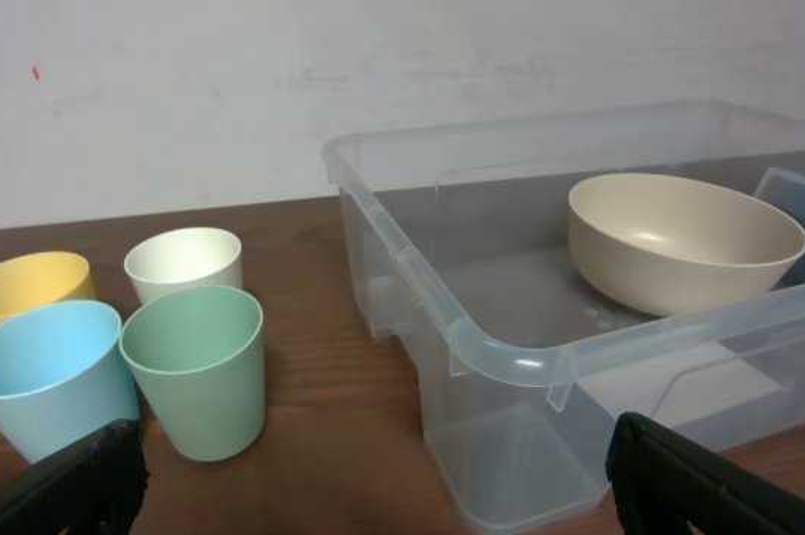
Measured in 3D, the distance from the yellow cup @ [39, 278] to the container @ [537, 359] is 335 millimeters.
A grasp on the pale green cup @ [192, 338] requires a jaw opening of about 66 millimeters.
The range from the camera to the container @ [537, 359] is 163 millimeters.
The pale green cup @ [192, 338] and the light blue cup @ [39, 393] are 92 millimeters apart.
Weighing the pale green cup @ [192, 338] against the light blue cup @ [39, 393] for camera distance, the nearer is the light blue cup.
